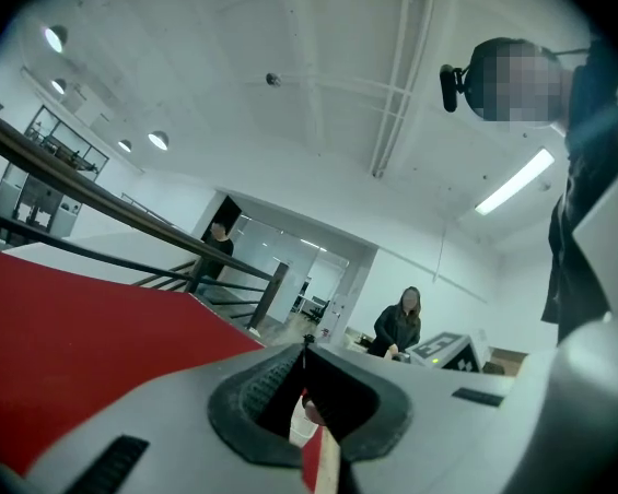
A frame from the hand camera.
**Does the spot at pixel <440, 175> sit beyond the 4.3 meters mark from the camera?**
No.

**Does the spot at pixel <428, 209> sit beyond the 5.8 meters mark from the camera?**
No.

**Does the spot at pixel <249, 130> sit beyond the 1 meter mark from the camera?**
Yes.

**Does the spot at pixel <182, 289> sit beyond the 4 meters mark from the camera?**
No.

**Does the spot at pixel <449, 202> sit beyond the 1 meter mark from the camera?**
Yes.

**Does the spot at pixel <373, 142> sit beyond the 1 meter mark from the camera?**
Yes.

